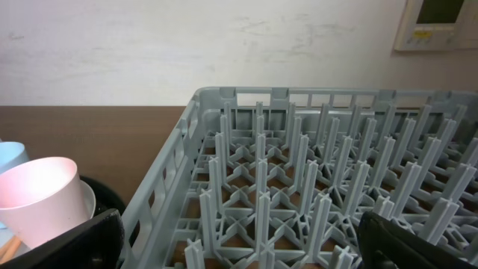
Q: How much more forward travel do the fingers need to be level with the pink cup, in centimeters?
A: 9.6
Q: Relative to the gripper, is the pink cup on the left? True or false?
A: True
